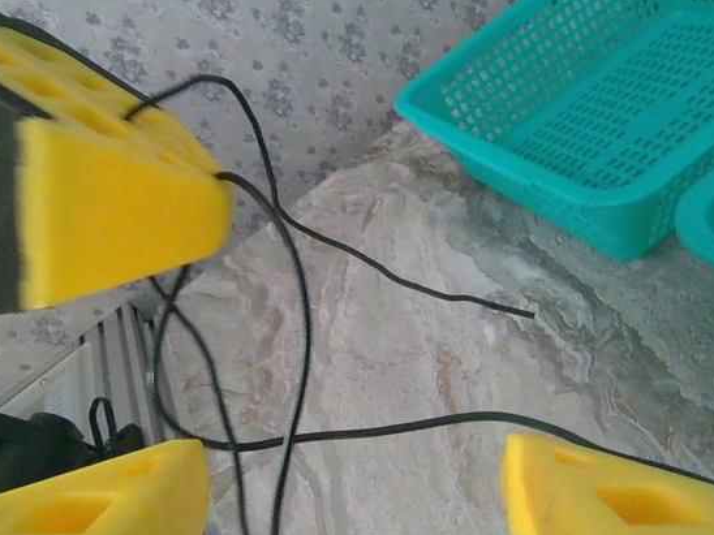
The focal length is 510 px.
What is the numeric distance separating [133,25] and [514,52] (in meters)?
0.383

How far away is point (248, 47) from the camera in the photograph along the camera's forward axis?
0.576m

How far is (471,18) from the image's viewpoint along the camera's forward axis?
68.5 centimetres

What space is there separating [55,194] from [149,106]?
0.043 metres

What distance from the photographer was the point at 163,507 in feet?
0.244

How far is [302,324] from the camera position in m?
0.482

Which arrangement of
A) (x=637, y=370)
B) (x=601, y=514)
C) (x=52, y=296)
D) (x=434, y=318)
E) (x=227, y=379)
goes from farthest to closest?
(x=227, y=379) > (x=434, y=318) > (x=637, y=370) > (x=52, y=296) > (x=601, y=514)

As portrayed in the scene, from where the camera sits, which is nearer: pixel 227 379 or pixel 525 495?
pixel 525 495

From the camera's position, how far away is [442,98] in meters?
0.475

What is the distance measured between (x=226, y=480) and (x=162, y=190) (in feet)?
1.211

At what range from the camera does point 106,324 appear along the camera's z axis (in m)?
0.646

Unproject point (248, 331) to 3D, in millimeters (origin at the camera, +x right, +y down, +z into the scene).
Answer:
(-110, 65, 512)

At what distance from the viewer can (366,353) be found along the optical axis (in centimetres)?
42.6

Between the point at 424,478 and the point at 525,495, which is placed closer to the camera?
the point at 525,495

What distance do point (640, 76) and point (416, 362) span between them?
1.175 feet

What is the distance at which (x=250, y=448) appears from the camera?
415 millimetres

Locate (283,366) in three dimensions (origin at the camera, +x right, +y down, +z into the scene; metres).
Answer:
(-0.067, 0.090, 0.460)

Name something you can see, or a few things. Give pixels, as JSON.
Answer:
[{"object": "single black strand", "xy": [306, 333]}]
